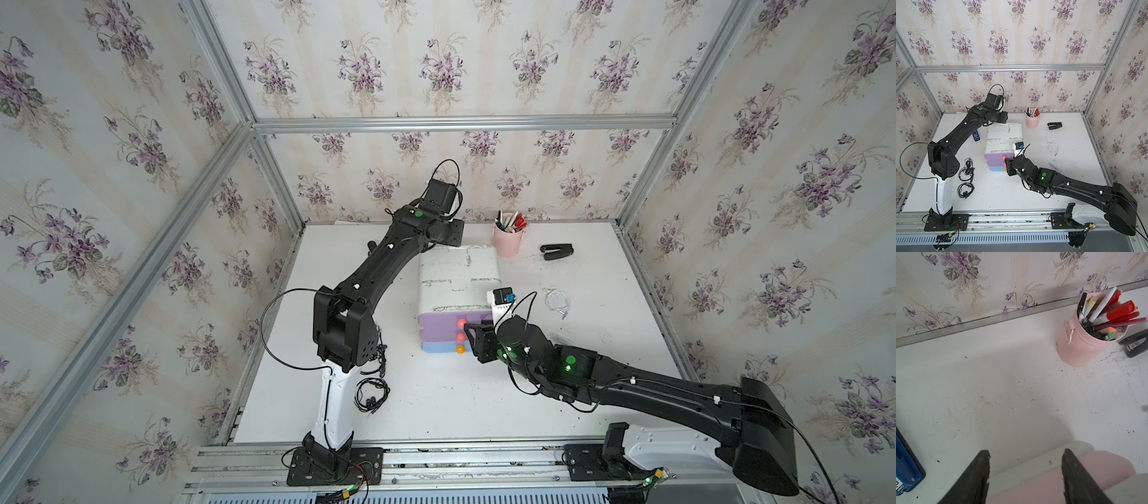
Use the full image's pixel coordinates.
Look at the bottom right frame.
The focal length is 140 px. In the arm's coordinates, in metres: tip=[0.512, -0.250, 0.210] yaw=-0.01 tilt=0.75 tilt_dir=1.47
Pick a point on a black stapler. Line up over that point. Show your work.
Black stapler: at (1140, 341)
Spot straight below the gripper: (1017, 431)
Offset right in the picture ≈ 0.302 m
Offset up in the picture ≈ 0.195 m
Picture right, in the arm's axes = (cos(yaw), sin(yaw)) = (cos(-0.01), sin(-0.01)) = (1.000, -0.010)
Picture up, in the arm's axes = (-sin(yaw), cos(yaw)) = (0.010, 1.000)
Move = offset right × picture right + offset up × picture up = 0.302 × (1.000, -0.010) + 0.195 × (0.010, 1.000) = (0.304, 0.192) m
New position = tip + move = (0.512, -0.250) + (0.304, 0.192) = (0.816, -0.058) m
Length of the move = √(0.304² + 0.192²) = 0.360 m
Lined up to begin with (within 0.02 m)? 0.360 ≥ 0.02, so no
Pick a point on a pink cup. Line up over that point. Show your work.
Pink cup: at (1084, 347)
Spot straight below the gripper: (1017, 431)
Offset right in the picture ≈ 0.119 m
Offset up in the picture ≈ 0.140 m
Picture right, in the arm's axes = (cos(yaw), sin(yaw)) = (cos(-0.01), sin(-0.01)) = (1.000, -0.010)
Picture up, in the arm's axes = (-sin(yaw), cos(yaw)) = (0.010, 1.000)
Move = offset right × picture right + offset up × picture up = 0.119 × (1.000, -0.010) + 0.140 × (0.010, 1.000) = (0.120, 0.139) m
New position = tip + move = (0.512, -0.250) + (0.120, 0.139) = (0.632, -0.111) m
Length of the move = √(0.120² + 0.139²) = 0.184 m
Lined up to begin with (within 0.02 m)? 0.184 ≥ 0.02, so no
